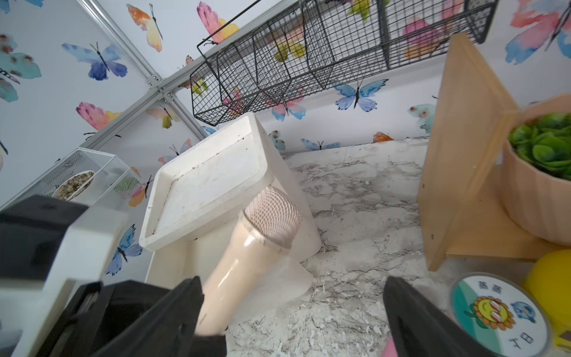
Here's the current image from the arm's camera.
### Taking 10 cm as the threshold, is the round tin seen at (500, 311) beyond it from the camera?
yes

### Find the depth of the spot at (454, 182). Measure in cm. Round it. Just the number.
23

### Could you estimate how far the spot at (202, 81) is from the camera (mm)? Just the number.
662

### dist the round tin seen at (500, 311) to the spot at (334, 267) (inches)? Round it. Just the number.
10

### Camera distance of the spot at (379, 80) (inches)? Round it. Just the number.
20

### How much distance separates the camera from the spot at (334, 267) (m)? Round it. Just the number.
0.43

